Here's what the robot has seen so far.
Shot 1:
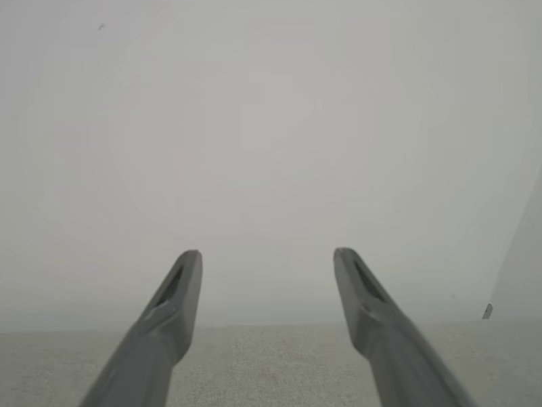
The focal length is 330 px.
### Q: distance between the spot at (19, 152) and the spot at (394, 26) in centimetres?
~52.8 centimetres

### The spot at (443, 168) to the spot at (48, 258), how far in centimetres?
~64.6 centimetres

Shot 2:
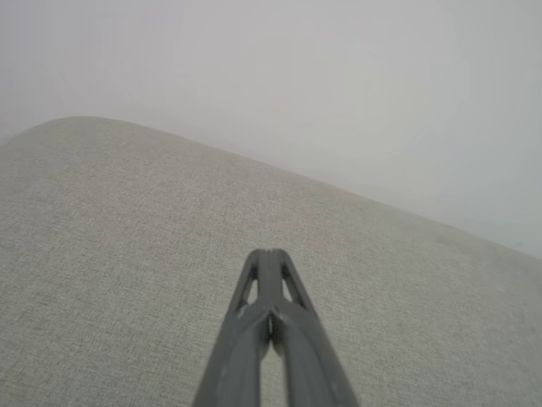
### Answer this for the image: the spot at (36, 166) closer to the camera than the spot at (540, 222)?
yes

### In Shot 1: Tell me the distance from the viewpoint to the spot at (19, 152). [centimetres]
~41.9 centimetres

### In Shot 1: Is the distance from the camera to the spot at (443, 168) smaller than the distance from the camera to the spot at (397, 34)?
no

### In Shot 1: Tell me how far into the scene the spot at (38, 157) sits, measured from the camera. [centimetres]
~42.6 centimetres

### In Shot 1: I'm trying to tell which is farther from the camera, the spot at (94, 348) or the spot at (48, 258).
the spot at (48, 258)

